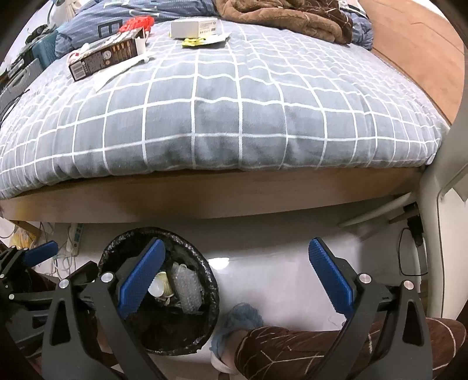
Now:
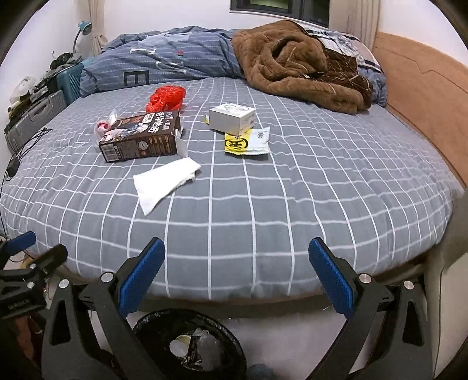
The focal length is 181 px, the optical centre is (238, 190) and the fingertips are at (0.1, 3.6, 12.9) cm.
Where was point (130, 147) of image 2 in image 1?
[96, 60]
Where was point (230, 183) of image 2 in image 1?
[180, 58]
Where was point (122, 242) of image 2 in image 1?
[73, 119]
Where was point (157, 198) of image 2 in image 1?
[109, 77]
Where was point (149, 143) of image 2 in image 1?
[112, 51]
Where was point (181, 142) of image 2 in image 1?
[140, 42]
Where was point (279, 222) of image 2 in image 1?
[225, 76]
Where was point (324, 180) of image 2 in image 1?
[284, 63]
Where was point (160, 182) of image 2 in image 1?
[115, 69]
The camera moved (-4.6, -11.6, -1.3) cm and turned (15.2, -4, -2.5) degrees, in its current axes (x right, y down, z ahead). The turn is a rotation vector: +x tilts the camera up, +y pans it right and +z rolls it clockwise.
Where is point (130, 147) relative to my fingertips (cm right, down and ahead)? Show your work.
Match in image 1: (96, 60)
Lens distortion: too large to triangulate
Depth by eye ≈ 26.9 cm
Right of the camera ≈ -18.9 cm
Down from the camera ≈ -7.5 cm
From the fingertips = (right, down, depth) − fingertips = (-18.9, -7.5, 26.9) − (0.1, 3.6, 12.9) = (-19.0, -11.1, 14.0) cm
Would closing now pinch that exact spot? no
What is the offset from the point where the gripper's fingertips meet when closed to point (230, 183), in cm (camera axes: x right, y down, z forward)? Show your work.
Match in image 1: (180, 58)
Lens distortion: too large to triangulate
Depth by eye ≈ 24.5 cm
Right of the camera = (x − centre x) × depth ÷ focal length = (230 − 238) × 24.5 ÷ 181 = -1.1 cm
Down from the camera = (y − centre y) × depth ÷ focal length = (183 − 190) × 24.5 ÷ 181 = -0.9 cm
From the fingertips = (right, down, depth) − fingertips = (-1.1, -0.9, 24.5) − (0.1, 3.6, 12.9) = (-1.2, -4.5, 11.6) cm
Would closing now pinch that exact spot? no
